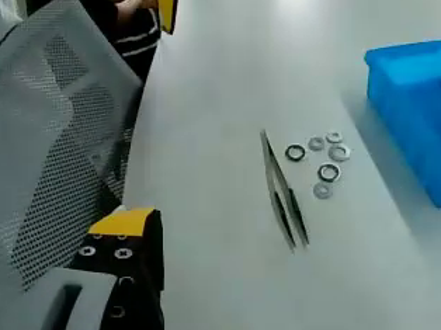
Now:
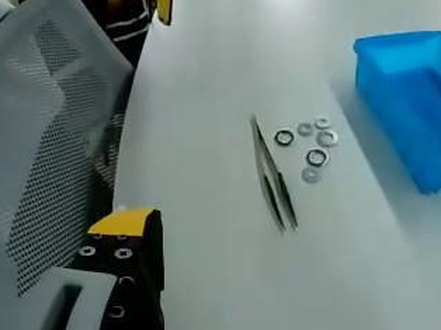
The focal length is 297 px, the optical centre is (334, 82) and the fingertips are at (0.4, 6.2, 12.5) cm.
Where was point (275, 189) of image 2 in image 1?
[286, 206]
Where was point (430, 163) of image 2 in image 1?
out of view
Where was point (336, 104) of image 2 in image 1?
[348, 117]
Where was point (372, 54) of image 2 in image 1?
[384, 65]
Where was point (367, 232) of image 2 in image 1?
[380, 246]
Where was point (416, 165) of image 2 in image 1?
[430, 177]
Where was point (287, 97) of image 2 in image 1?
[298, 111]
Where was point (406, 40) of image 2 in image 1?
[418, 50]
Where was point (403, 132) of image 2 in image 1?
[416, 145]
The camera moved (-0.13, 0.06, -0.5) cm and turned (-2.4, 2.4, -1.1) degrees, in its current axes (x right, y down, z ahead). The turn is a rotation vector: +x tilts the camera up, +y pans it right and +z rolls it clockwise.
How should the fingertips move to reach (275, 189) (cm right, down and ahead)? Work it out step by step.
Match in image 1: (286, 206)
Lens distortion: too large to triangulate
Estimated depth ≈ 22.1 cm
Right of the camera ≈ -4.7 cm
Down from the camera ≈ 8.5 cm
From the fingertips = (right, down, depth) - fingertips = (-4.7, 8.5, 22.1) - (0.4, 6.2, 12.5) = (-5.1, 2.3, 9.6) cm
Would closing now pinch that exact spot? no
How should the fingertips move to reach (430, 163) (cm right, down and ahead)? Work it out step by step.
Match in image 1: out of view, so can't triangulate
Estimated depth ≈ 20.7 cm
Right of the camera ≈ 7.1 cm
Down from the camera ≈ 6.1 cm
From the fingertips = (right, down, depth) - fingertips = (7.1, 6.1, 20.7) - (0.4, 6.2, 12.5) = (6.7, -0.1, 8.2) cm
Would closing now pinch that exact spot? no
